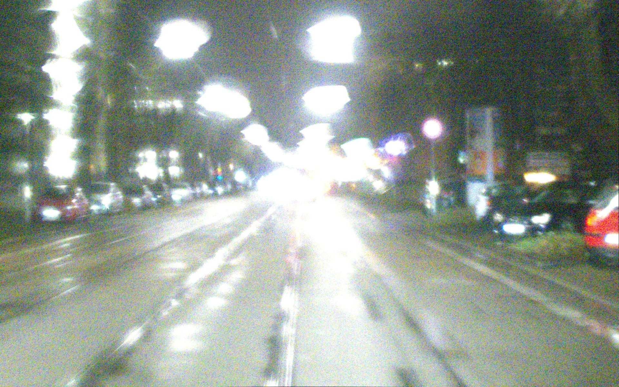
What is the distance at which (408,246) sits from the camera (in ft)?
121

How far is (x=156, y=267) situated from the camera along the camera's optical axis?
732 inches

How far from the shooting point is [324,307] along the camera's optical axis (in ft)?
43.1

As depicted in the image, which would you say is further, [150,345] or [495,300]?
[495,300]

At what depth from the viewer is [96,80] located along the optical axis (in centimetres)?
4389

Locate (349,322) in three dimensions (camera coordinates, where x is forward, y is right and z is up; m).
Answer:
(11.83, 0.46, -1.41)

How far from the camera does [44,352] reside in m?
9.71

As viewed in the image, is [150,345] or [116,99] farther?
[116,99]

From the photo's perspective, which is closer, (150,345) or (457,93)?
(150,345)

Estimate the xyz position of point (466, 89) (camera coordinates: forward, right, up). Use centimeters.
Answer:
(3644, 526, 326)

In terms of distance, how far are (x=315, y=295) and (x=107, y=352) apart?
16.2 feet

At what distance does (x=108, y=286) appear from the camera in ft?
51.2

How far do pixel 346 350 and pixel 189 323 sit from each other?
2.29m

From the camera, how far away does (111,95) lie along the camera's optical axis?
47.4m

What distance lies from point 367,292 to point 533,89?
73.6ft

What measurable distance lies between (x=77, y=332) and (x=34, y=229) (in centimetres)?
2400

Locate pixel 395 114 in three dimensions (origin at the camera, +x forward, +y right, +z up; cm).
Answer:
(3672, 291, 248)

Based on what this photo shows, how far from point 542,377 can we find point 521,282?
26.2 feet

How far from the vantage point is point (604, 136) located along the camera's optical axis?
138ft

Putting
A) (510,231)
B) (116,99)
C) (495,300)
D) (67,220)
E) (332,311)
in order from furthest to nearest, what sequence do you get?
(116,99), (67,220), (510,231), (495,300), (332,311)

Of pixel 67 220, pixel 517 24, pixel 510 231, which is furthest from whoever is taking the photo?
pixel 67 220

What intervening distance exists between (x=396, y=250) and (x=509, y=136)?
6.25m

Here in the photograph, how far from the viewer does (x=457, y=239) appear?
1443 inches
